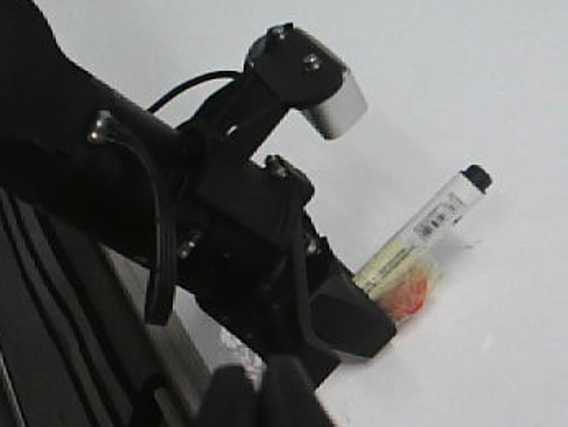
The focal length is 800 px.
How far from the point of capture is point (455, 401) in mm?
375

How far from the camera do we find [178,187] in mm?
312

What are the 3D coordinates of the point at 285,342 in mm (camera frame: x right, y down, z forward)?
(1, 51, 319)

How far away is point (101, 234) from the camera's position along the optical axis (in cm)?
31.5

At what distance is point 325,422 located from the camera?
94mm

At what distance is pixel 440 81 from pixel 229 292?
0.203m

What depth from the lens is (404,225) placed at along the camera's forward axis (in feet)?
1.336

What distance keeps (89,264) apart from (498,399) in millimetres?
383

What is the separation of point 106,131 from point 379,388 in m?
0.189

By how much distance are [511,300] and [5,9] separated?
259 mm

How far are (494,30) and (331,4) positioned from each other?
0.378ft

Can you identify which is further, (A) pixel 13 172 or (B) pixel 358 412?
(B) pixel 358 412

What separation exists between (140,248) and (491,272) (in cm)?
17.8

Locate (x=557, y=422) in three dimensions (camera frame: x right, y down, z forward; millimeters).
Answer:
(117, 90, 354)

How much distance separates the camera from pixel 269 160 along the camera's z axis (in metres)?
0.351

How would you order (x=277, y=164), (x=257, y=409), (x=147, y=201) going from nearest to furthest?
(x=257, y=409) < (x=147, y=201) < (x=277, y=164)

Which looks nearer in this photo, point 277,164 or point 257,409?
point 257,409

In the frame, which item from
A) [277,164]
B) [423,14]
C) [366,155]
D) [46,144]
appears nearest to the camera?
[46,144]

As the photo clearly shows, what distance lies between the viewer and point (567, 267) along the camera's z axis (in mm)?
386

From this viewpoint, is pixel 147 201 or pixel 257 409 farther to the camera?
pixel 147 201

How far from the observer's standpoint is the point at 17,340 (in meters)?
0.856

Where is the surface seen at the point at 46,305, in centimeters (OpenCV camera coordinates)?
(-22.2, 8.6, 75.2)

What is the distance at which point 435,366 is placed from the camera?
387mm
